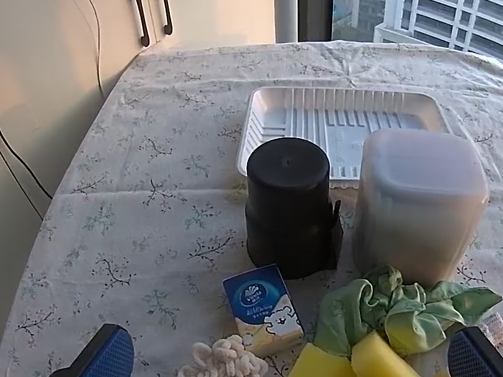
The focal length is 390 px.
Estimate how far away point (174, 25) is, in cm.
71.5
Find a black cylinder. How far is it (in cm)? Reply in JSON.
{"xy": [289, 209], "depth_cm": 31.1}
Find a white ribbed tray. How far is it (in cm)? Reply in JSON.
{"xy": [342, 122], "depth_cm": 53.0}
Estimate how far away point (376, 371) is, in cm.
25.5
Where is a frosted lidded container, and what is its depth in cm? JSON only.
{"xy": [417, 209], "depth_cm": 28.7}
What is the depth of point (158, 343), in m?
0.329
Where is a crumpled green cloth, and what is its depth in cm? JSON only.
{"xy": [392, 306], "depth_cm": 31.3}
